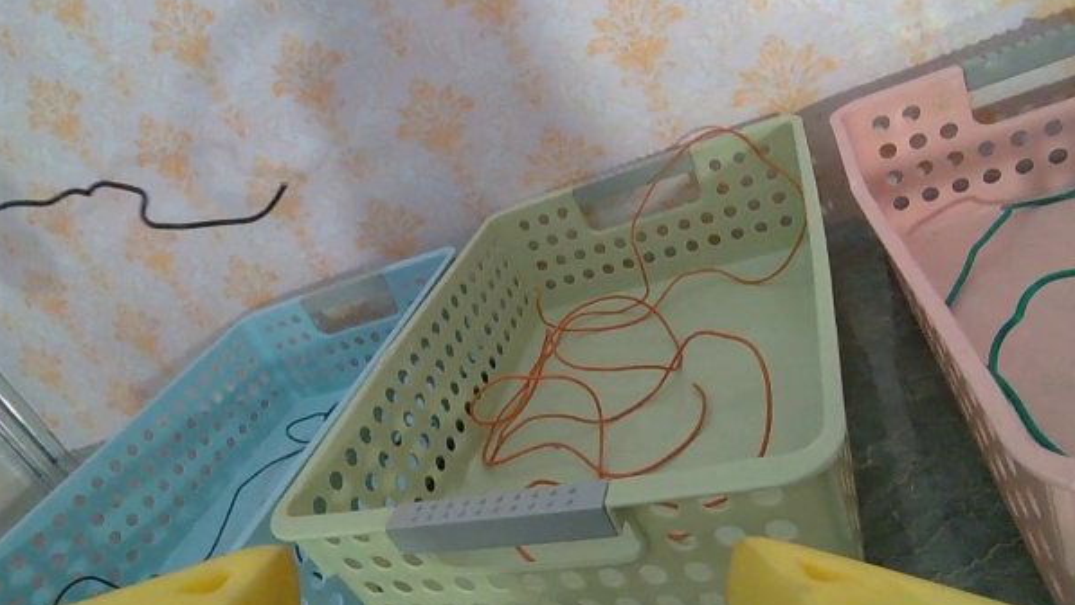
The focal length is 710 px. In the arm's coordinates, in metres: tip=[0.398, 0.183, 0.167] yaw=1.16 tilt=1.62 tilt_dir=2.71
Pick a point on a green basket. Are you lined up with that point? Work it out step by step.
Green basket: at (501, 515)
Going straight down, the gripper lands: below the picture
Error right in the picture ≈ -0.032 m
Error up in the picture ≈ 0.099 m
Picture right, in the arm's axes = (cos(yaw), sin(yaw)) = (cos(1.16), sin(1.16)) = (0.399, 0.917)
Picture up, in the arm's axes = (-sin(yaw), cos(yaw)) = (-0.917, 0.399)
Move = error right · picture right + error up · picture up = -0.032 · (0.399, 0.917) + 0.099 · (-0.917, 0.399) = (-0.104, 0.010) m
Target = tip + move = (0.398, 0.183) + (-0.104, 0.010) = (0.294, 0.193) m
Length of the move = √((-0.104)² + 0.010²) = 0.104 m
Lined up (within 0.02 m)? 0.104 ≥ 0.02, so no
